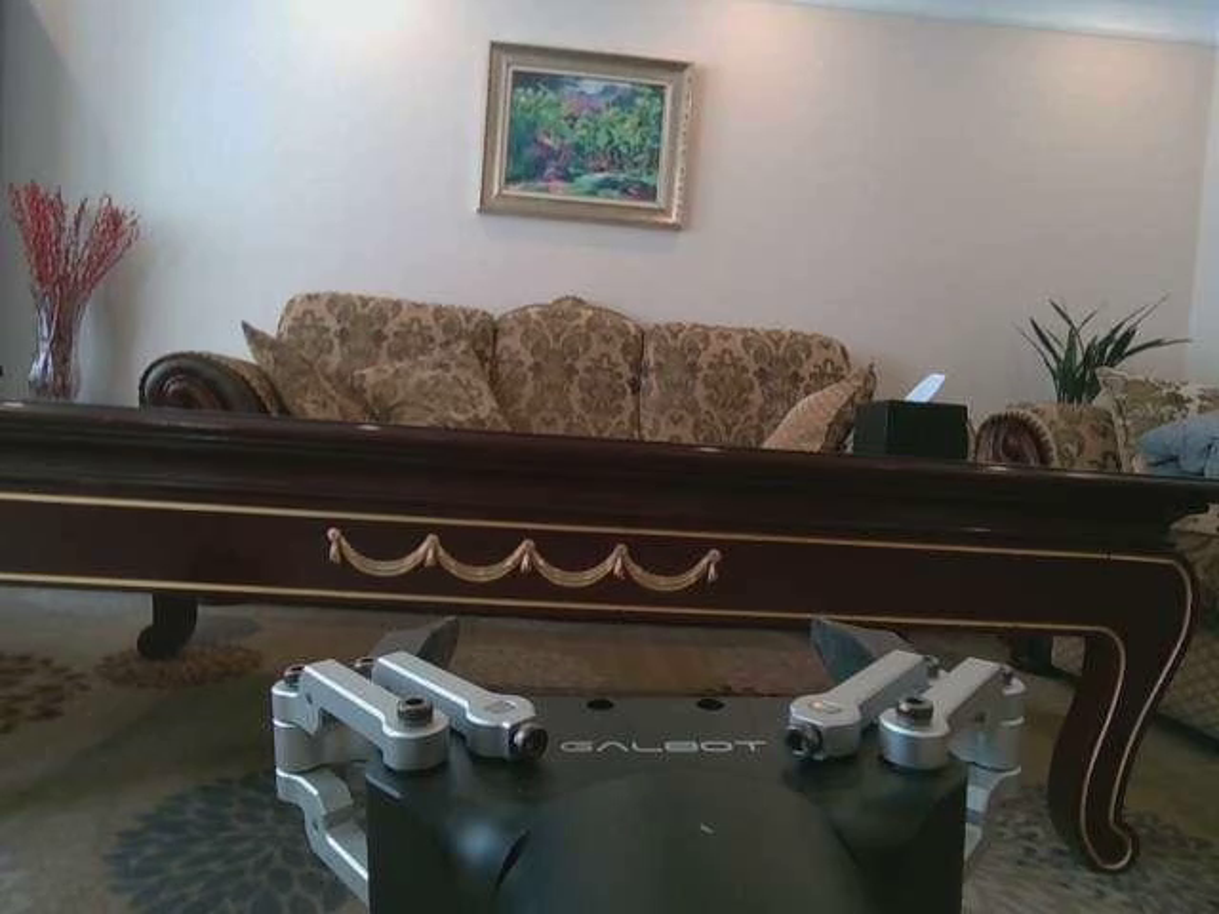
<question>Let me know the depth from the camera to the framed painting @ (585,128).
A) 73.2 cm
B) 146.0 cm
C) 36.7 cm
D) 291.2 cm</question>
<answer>D</answer>
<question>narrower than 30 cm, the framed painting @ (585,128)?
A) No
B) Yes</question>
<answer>A</answer>
